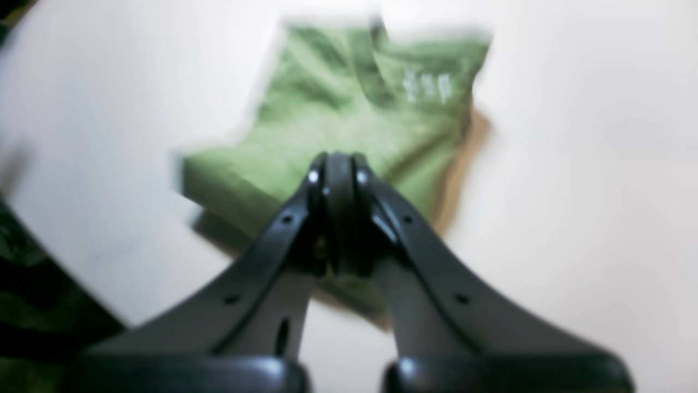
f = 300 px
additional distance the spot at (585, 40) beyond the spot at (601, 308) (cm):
9.6
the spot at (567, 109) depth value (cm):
26.6
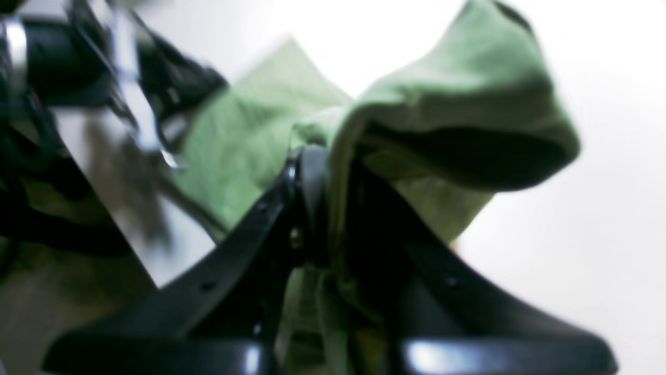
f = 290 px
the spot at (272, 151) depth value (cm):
24.5
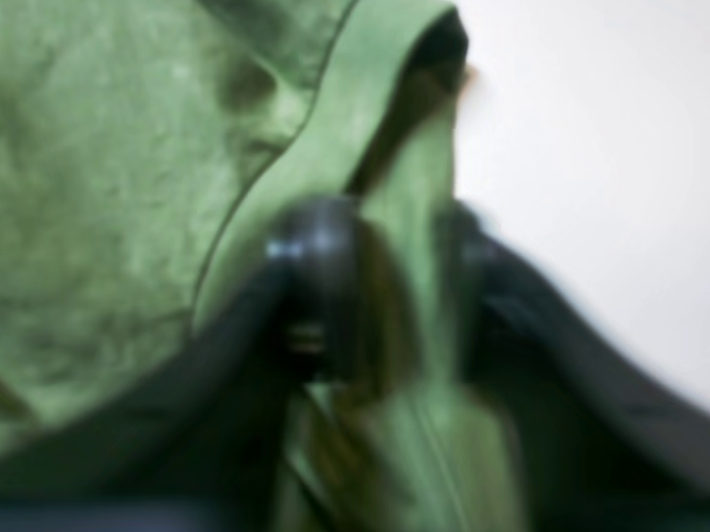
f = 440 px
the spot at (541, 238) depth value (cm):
10.4
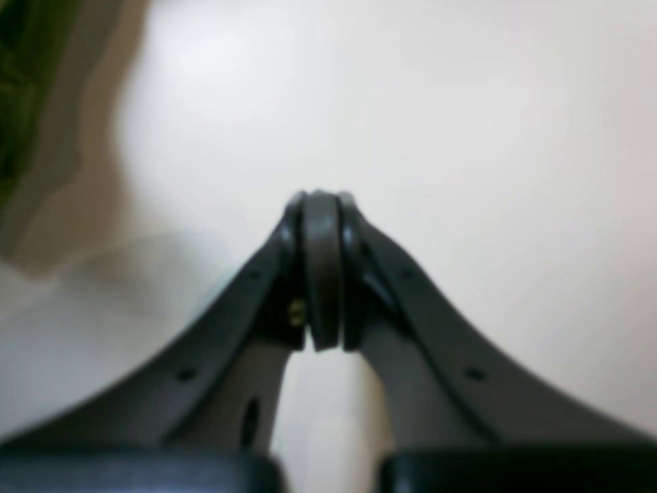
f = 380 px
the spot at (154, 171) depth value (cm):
15.5
